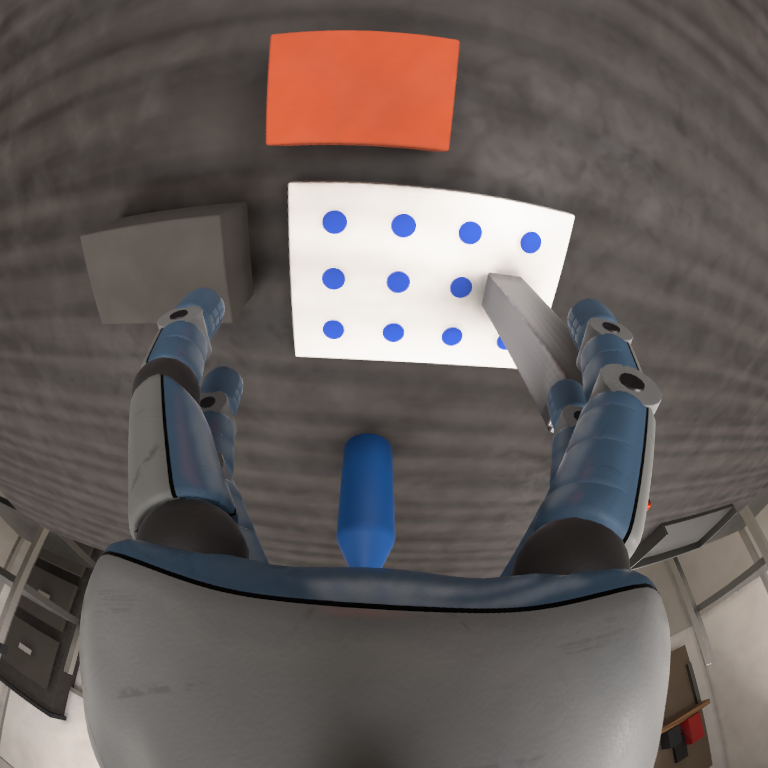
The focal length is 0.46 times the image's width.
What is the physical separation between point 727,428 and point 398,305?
2.019ft

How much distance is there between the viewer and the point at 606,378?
0.239ft

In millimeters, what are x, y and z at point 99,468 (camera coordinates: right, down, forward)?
(-464, 138, 439)

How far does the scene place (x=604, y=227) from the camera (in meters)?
0.244

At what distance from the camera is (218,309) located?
12.1cm

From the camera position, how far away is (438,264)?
0.259 metres

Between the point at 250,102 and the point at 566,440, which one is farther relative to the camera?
the point at 250,102

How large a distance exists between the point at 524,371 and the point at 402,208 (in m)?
0.141

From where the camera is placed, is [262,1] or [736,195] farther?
[736,195]

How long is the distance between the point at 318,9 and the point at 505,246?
0.762 ft

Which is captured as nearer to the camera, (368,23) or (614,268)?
(368,23)

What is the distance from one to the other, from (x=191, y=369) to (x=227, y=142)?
0.732 ft

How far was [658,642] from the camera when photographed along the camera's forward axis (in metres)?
0.024

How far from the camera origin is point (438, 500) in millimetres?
462

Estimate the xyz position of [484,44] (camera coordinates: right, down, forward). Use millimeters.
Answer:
(71, -240, 162)

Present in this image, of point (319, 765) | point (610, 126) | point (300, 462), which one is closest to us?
point (319, 765)

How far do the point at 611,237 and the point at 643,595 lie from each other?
0.317m

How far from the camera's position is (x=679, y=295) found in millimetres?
276

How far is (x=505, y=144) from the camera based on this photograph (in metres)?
0.210

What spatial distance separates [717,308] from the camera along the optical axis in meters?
0.281

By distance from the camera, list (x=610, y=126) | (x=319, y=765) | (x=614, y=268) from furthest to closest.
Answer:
(x=614, y=268) → (x=610, y=126) → (x=319, y=765)

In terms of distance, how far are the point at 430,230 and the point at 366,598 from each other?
0.830ft

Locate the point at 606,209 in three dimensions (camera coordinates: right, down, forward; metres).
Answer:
(0.188, -0.147, 0.234)
